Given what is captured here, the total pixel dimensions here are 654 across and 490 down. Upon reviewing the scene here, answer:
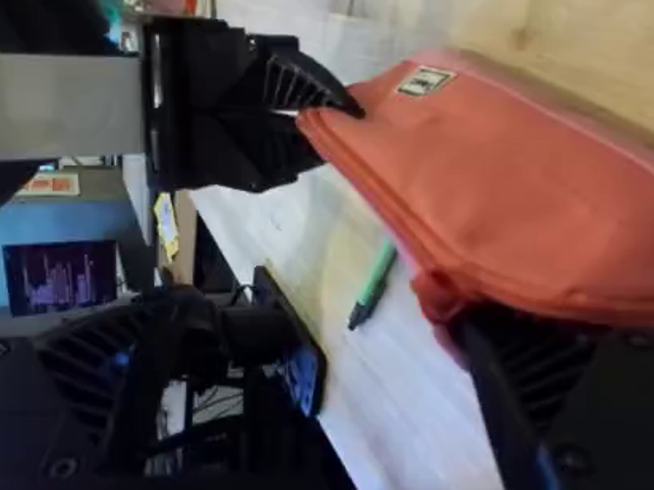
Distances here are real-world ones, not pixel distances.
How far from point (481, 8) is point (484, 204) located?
173mm

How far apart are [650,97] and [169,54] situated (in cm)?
24.4

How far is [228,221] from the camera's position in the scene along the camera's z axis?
2.725ft

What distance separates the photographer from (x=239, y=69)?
31.8cm

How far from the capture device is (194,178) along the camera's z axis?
35.4 centimetres

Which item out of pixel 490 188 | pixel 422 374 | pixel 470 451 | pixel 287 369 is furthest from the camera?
pixel 287 369

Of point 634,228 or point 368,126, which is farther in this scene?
point 368,126

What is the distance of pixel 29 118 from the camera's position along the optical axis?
12.48 inches

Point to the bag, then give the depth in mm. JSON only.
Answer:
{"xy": [546, 198], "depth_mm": 193}

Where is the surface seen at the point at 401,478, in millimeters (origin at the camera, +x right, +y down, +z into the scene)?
(54, 169, 420)

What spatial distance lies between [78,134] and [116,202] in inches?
127.07

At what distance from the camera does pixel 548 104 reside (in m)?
0.247

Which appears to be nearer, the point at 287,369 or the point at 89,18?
the point at 89,18

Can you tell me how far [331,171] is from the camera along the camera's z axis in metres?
0.508

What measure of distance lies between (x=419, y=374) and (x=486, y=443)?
0.072 m

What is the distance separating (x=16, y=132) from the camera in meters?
0.315

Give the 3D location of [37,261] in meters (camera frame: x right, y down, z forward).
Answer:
(-1.036, 0.060, 2.058)

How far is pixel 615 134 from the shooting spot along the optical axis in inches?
8.69
